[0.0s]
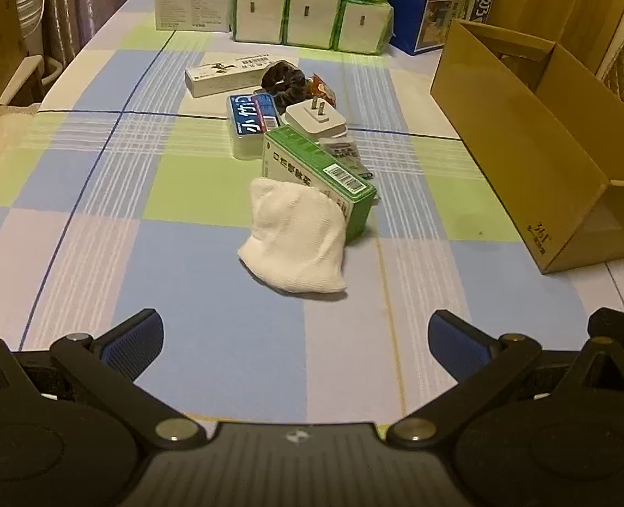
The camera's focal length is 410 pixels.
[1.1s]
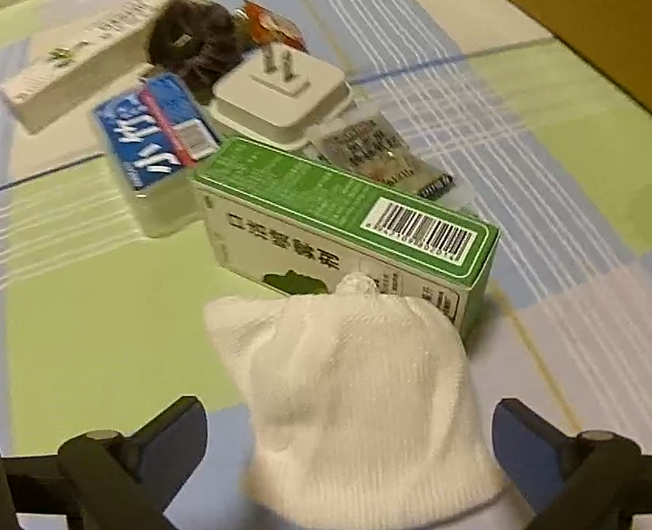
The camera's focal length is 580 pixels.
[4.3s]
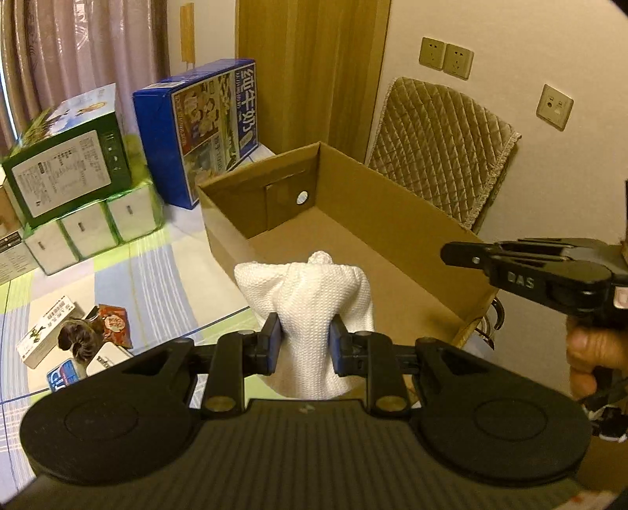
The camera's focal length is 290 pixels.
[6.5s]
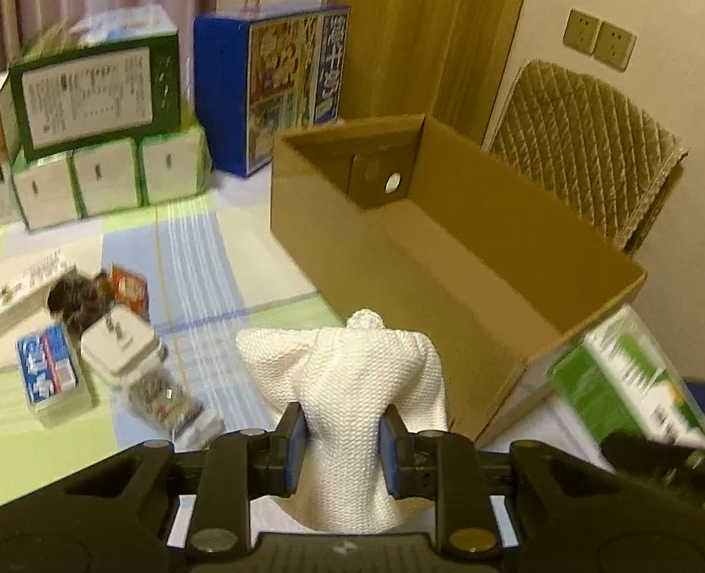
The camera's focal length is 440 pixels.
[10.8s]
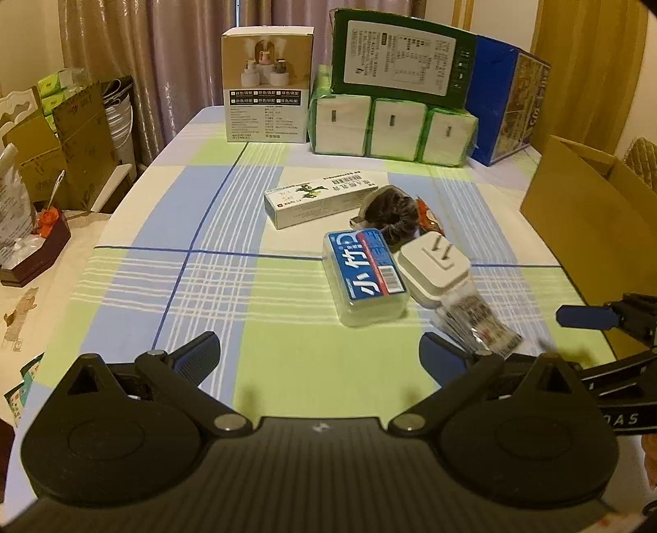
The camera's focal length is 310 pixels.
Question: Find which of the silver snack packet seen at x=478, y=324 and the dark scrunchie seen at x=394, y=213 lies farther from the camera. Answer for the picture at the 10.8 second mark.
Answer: The dark scrunchie

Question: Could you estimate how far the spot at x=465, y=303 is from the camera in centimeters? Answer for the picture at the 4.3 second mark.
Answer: Approximately 36.0 centimetres

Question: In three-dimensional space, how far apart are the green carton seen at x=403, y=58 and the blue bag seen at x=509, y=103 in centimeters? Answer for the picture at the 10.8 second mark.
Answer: Approximately 20.9 centimetres

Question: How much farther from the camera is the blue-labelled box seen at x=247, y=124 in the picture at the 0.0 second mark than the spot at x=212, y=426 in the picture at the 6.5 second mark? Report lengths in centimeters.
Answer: 9.8 centimetres

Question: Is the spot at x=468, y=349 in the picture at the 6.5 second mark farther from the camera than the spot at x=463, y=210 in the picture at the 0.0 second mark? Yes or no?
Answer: No

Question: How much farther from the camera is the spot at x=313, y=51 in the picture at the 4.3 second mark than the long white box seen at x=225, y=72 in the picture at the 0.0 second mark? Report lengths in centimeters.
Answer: 17.5 centimetres

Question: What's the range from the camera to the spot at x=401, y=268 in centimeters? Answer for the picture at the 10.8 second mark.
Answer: Approximately 27.3 centimetres

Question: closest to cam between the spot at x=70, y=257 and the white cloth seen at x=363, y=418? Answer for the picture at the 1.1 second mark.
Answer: The white cloth seen at x=363, y=418

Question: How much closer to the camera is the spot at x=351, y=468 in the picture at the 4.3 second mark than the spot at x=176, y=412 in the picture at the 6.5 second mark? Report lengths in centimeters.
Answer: 26.7 centimetres

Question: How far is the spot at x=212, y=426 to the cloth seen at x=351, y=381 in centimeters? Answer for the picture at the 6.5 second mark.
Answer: Approximately 21.5 centimetres

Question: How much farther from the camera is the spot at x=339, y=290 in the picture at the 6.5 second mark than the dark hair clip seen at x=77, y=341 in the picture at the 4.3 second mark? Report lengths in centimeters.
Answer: 15.0 centimetres

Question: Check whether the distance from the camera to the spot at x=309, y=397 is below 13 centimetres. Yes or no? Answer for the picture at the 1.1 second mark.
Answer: No

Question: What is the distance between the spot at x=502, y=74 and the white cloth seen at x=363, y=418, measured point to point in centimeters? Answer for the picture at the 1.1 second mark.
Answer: Approximately 25.4 centimetres

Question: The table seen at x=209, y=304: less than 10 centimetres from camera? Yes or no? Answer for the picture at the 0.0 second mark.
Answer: No

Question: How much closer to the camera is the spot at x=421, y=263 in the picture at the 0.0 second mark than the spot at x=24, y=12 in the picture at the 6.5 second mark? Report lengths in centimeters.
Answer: 51.4 centimetres

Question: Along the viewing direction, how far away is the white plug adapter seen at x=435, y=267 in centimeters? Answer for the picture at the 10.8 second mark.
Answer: Approximately 26.0 centimetres

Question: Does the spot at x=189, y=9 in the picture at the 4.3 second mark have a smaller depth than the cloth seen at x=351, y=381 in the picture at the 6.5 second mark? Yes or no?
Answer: No

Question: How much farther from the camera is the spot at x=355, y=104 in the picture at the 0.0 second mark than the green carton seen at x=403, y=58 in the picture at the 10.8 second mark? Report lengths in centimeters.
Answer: 17.9 centimetres

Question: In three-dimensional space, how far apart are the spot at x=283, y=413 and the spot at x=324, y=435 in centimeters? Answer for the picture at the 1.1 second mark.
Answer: Approximately 1.5 centimetres

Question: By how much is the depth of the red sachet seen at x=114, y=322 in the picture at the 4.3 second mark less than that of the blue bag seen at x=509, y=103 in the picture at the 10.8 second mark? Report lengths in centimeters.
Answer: 7.4 centimetres

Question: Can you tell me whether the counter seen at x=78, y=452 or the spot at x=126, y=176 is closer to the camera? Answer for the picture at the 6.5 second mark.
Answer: The counter seen at x=78, y=452

